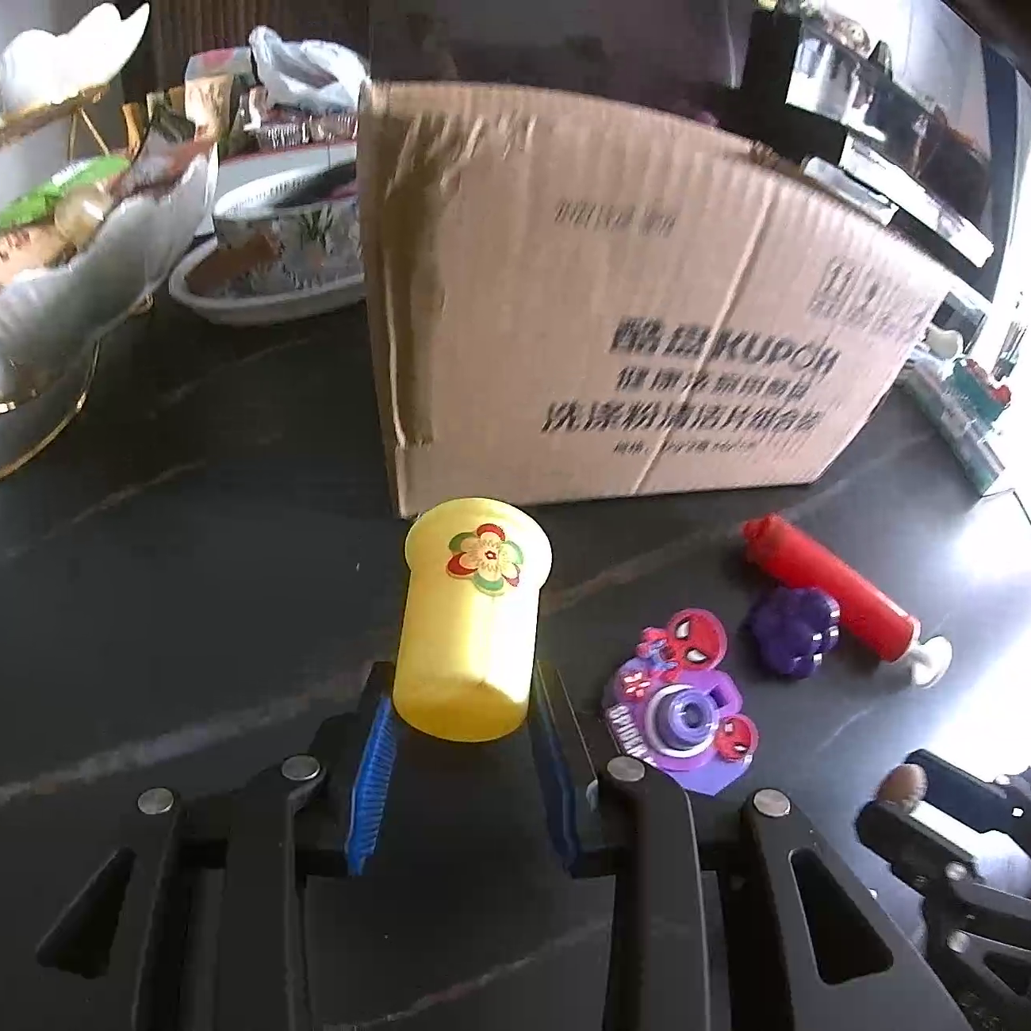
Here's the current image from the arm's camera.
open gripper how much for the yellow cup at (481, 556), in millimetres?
32 mm
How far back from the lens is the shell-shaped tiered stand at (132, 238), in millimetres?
159 mm
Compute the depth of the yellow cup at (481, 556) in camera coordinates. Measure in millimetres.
120 mm
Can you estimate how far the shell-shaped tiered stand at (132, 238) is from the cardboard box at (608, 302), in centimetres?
22.0 cm
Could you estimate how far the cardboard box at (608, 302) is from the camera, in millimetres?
119 mm
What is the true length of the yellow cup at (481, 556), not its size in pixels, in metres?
0.063 m
